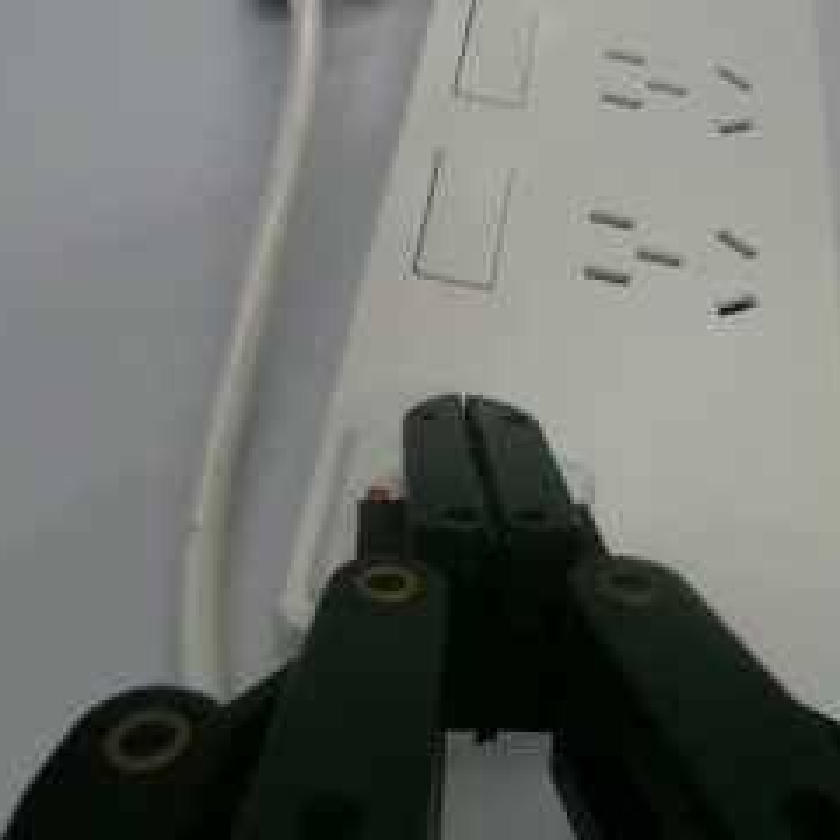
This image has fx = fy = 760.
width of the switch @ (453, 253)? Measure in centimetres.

Approx. 1.4 cm

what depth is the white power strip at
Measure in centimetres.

Approx. 13.0 cm

